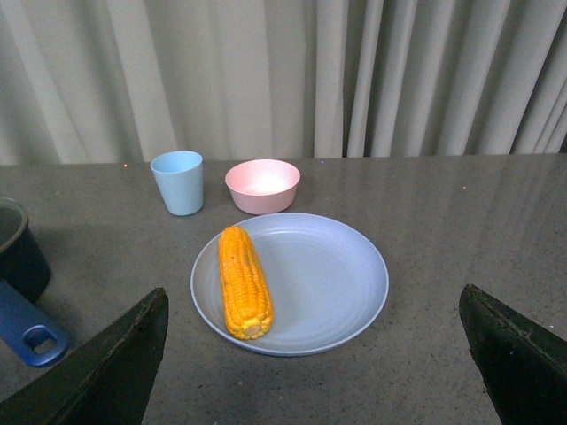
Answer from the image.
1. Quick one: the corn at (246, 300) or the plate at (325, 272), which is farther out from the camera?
The plate is further away.
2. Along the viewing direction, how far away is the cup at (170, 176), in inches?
It's 19.5 inches away.
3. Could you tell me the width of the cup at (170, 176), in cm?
I'd put it at 6.4 centimeters.
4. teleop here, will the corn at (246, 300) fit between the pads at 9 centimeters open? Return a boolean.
true
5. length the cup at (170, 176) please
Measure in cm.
10.1 centimeters, roughly.
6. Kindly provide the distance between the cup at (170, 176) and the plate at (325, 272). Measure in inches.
Just about 9.9 inches.
